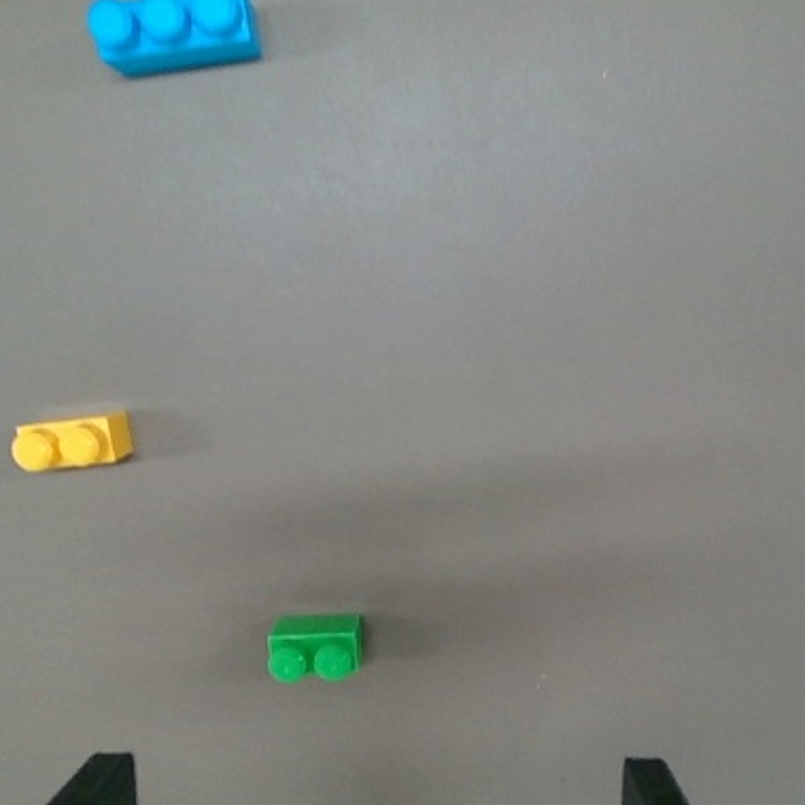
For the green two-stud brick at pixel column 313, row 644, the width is 43mm.
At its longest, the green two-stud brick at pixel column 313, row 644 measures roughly 65mm.
